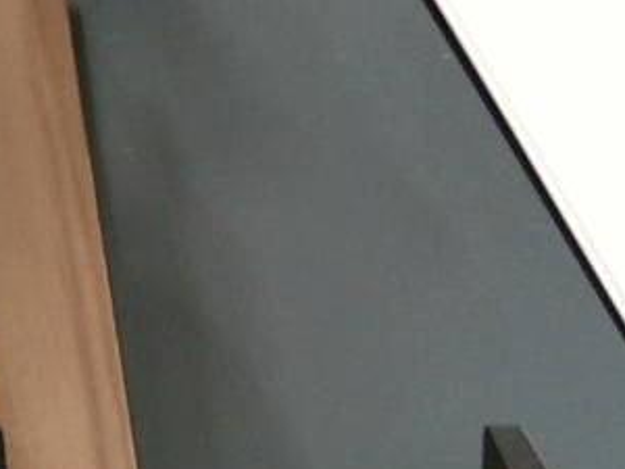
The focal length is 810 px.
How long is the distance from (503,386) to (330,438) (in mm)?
87

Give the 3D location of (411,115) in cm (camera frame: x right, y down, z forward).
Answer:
(4.5, -5.5, 36.8)

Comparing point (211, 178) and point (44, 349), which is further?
point (211, 178)

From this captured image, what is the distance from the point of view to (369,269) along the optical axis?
0.383 m

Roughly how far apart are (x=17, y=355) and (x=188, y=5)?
190 mm

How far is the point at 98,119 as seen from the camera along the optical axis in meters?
0.394

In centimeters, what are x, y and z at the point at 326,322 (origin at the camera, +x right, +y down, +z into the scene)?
(0.6, 4.1, 39.0)

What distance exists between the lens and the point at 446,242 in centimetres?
37.5

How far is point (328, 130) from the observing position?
0.375 metres

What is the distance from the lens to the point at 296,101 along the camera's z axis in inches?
14.80

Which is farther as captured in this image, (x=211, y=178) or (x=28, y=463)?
(x=211, y=178)

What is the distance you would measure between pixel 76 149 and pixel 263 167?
3.45 inches

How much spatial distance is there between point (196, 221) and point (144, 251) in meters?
0.032

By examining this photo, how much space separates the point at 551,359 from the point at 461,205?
8.1 centimetres

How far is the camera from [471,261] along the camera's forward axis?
1.226 feet

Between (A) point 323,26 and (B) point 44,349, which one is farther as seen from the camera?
(A) point 323,26

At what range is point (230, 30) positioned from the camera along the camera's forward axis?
1.233 feet

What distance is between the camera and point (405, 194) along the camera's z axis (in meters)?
0.374

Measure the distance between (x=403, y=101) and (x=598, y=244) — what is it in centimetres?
10.8

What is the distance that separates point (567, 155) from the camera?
1.173 feet

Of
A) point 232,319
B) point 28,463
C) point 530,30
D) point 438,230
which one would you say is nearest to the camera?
point 28,463

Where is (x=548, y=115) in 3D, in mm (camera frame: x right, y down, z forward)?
(105, -53, 356)

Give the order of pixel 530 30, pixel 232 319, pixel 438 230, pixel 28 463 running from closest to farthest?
pixel 28 463 < pixel 530 30 < pixel 438 230 < pixel 232 319
